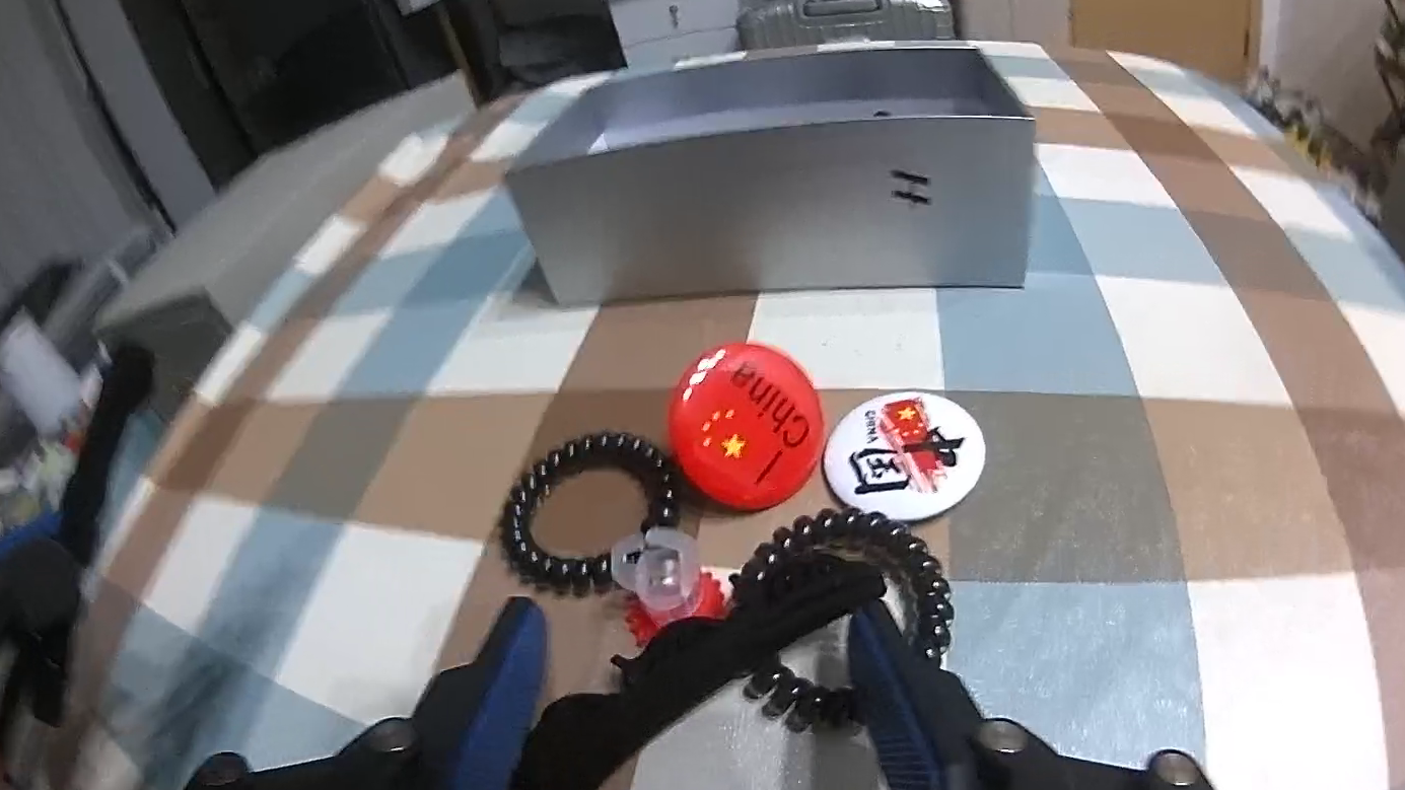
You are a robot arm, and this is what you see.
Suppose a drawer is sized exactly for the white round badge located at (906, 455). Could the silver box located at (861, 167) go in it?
no
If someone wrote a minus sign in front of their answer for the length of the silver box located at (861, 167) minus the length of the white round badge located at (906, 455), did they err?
yes
